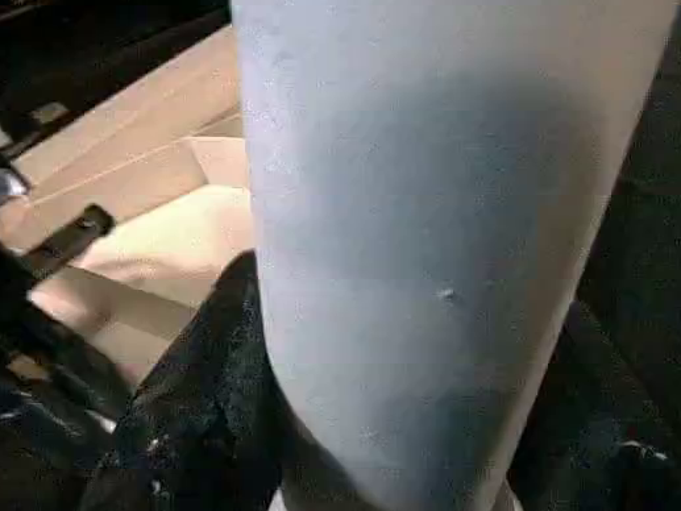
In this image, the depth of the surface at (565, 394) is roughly 7.0 cm.
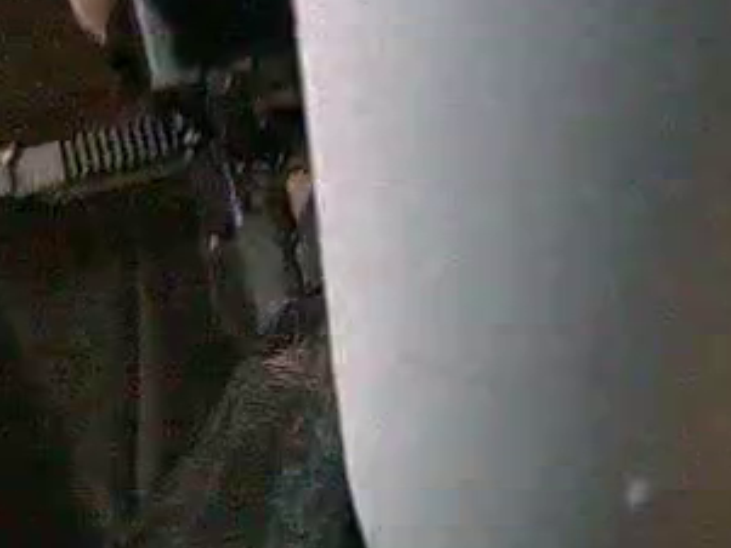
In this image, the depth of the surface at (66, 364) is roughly 21.5 cm.
